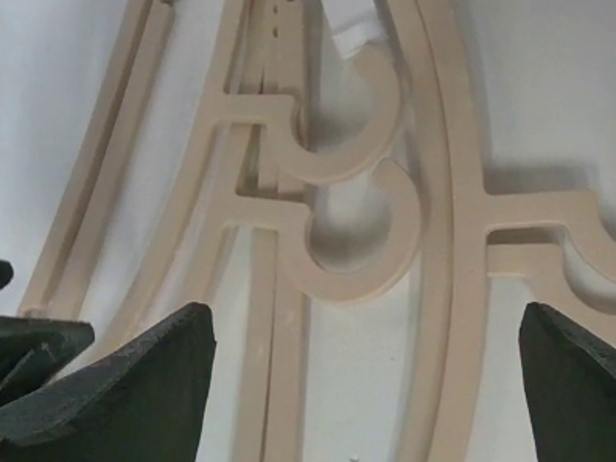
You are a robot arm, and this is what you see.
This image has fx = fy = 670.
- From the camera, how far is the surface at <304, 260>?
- It's about 359 mm away.
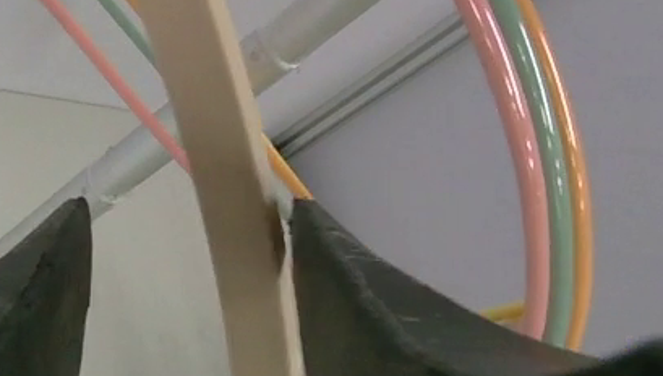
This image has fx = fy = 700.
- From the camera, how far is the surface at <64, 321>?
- It's about 108 mm away.
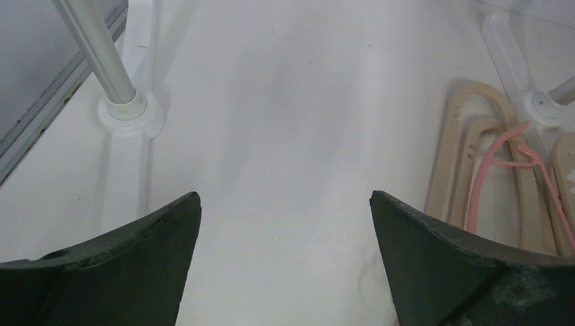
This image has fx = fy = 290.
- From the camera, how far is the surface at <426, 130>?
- It's about 364 mm away.
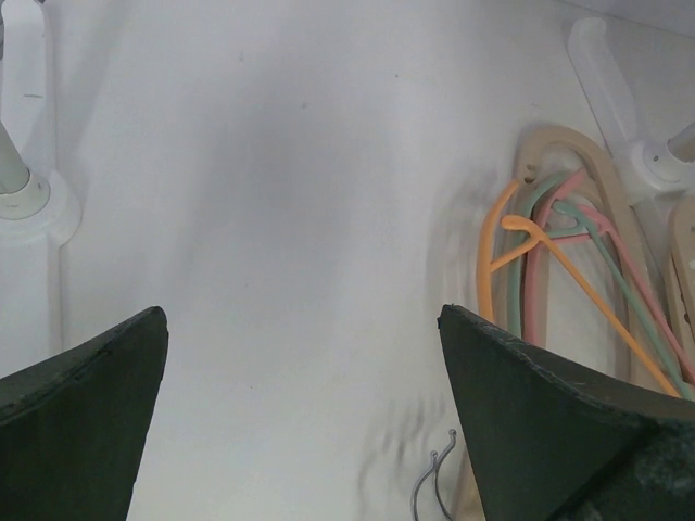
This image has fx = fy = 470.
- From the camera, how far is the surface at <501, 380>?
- It's about 106 mm away.
